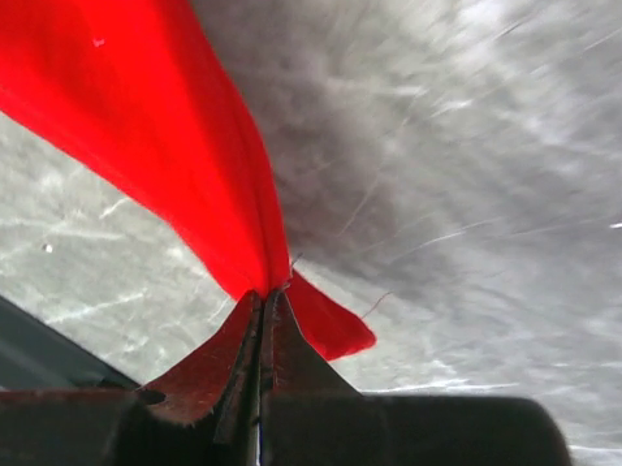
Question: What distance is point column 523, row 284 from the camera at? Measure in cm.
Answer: Approx. 20.5 cm.

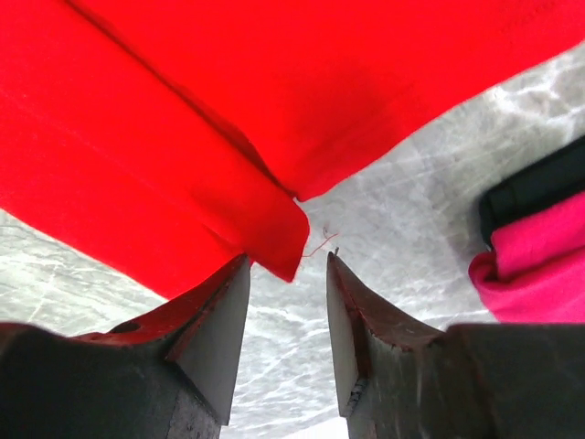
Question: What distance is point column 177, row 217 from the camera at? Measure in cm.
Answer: Approx. 15.6 cm.

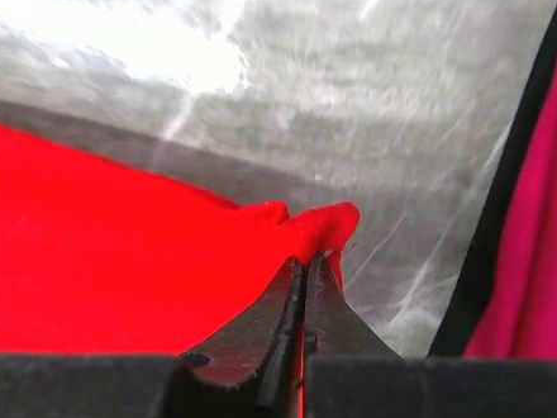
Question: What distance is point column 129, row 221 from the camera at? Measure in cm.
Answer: Approx. 20.6 cm.

